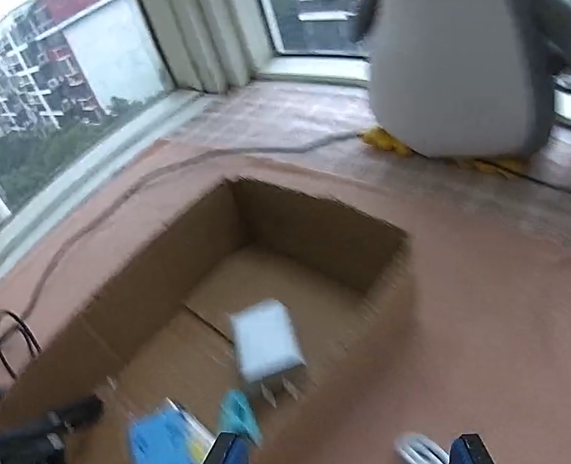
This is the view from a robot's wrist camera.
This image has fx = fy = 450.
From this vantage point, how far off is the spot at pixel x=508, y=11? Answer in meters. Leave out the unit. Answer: 0.28
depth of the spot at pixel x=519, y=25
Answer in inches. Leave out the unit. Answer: 11
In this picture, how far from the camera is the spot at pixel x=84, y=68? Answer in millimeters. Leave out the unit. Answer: 564
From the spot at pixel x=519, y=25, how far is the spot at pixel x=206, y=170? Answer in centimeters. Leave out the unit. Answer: 34
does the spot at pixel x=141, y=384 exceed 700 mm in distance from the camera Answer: No
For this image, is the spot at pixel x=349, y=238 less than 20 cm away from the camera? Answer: No
